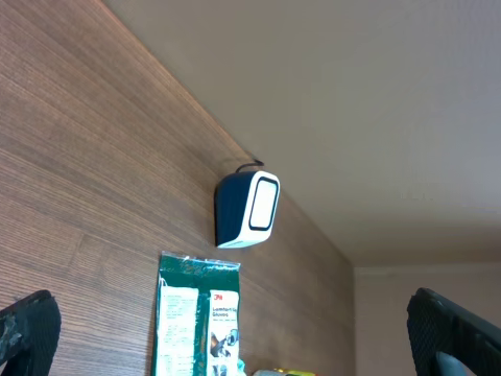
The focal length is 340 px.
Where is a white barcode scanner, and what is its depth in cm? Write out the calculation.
Position in the image: (247, 189)
Opposite edges: (215, 204), (276, 204)
Size in the image = 276 - 215 = 61 px
Actual size ~ 9.8 cm
Depth = focal length * actual size / size in the image = 340 * 9.8 / 61 = 54.6 cm
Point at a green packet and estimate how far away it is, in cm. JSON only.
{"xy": [196, 341], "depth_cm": 43.1}
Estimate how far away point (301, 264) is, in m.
0.782
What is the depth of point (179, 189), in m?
0.489
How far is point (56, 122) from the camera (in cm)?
35.4
